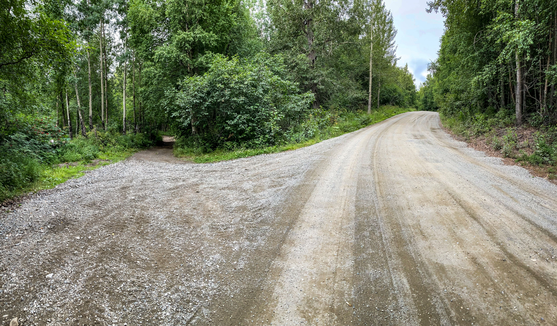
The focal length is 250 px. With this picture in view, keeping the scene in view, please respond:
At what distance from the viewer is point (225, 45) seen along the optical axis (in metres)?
18.7

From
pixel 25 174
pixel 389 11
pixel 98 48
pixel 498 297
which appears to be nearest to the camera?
pixel 498 297

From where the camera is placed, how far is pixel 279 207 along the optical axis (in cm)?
457

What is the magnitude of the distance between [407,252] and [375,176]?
122 inches

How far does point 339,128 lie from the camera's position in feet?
55.9

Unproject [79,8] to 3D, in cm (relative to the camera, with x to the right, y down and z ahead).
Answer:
(-1327, -1029, 1642)

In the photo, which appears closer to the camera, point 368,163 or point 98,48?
point 368,163

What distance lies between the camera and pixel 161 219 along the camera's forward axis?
4277 mm

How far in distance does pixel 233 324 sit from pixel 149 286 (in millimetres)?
1075

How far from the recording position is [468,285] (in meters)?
2.51

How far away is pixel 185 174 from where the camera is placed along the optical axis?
751 centimetres

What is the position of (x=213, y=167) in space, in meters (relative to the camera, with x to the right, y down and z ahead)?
(-2.27, 0.14, 8.61)

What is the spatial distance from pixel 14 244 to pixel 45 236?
316 millimetres

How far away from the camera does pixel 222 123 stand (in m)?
12.2

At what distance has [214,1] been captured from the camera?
53.6 feet

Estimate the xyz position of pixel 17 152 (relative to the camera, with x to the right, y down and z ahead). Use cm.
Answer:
(-817, -34, 773)

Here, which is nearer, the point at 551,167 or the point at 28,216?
the point at 28,216

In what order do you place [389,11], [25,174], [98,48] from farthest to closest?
[389,11] > [98,48] > [25,174]

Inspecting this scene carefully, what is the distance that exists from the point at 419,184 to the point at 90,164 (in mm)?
11793

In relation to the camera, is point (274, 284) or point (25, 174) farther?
point (25, 174)

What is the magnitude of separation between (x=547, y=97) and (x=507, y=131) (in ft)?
6.51

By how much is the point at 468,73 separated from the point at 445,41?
564 centimetres

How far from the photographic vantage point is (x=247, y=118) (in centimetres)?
1160
